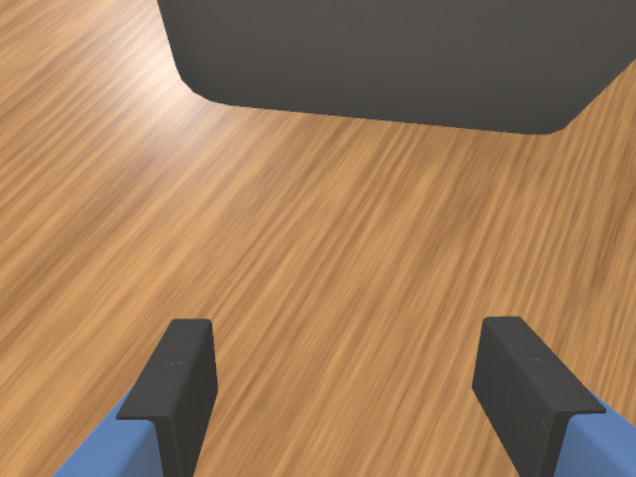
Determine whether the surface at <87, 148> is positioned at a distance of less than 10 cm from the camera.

No.

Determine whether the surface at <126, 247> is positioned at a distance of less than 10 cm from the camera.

No.

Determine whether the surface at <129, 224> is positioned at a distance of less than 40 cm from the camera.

Yes.

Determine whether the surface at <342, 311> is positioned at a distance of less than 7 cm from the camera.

No.

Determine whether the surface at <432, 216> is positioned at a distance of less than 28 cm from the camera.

Yes.

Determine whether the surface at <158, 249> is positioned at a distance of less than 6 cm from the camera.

No.

